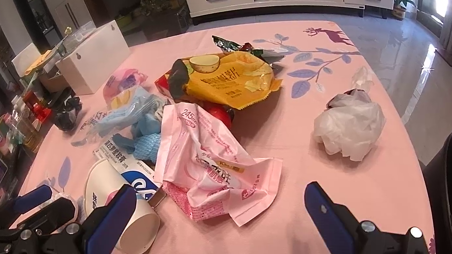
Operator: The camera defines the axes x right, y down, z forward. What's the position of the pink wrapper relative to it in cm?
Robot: [-0.3, 3.0, 16.6]
